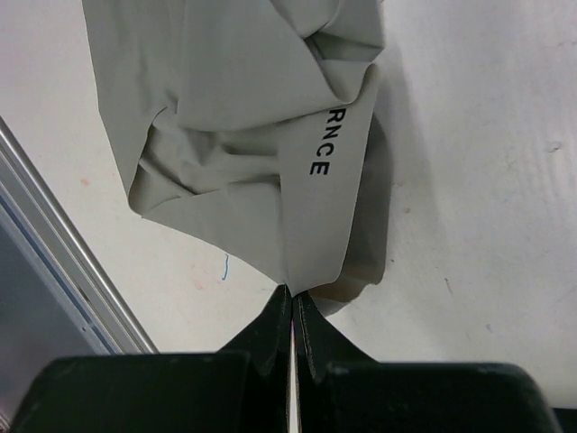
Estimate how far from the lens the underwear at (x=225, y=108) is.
Relative to the camera, the underwear at (x=225, y=108) sits at a depth of 17.6 cm.
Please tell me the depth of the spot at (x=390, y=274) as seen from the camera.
The photo places the spot at (x=390, y=274) at a depth of 20.0 cm.
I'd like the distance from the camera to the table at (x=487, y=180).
The table at (x=487, y=180) appears at a camera distance of 15.9 cm.
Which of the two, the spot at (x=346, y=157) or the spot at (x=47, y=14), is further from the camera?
Of the spot at (x=346, y=157) and the spot at (x=47, y=14), the camera is farther from the spot at (x=47, y=14).
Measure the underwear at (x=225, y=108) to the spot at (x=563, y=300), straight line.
The distance from the underwear at (x=225, y=108) to the spot at (x=563, y=300) is 18.9 cm.
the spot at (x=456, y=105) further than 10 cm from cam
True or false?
true
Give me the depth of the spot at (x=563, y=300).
Looking through the camera, the spot at (x=563, y=300) is about 16.9 cm away.
